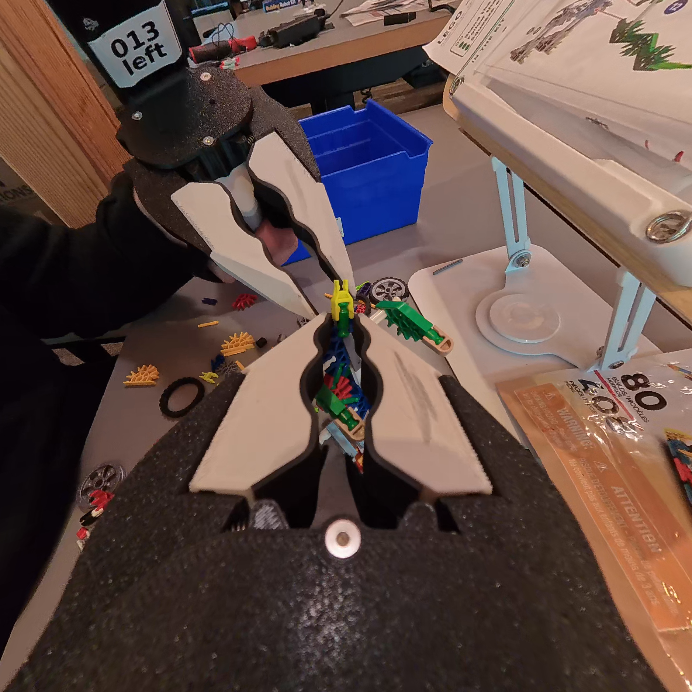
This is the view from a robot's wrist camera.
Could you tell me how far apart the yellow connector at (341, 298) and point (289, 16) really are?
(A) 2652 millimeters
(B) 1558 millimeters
B
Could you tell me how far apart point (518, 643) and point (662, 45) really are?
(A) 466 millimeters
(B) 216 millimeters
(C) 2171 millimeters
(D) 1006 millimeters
B
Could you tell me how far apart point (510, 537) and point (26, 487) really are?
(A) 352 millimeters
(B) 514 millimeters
A
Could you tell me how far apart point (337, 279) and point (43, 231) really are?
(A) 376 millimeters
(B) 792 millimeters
A
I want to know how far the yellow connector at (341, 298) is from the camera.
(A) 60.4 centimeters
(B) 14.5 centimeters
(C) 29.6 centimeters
B
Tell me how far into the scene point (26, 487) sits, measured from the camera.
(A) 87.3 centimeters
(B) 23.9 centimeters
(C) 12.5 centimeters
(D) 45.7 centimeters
B
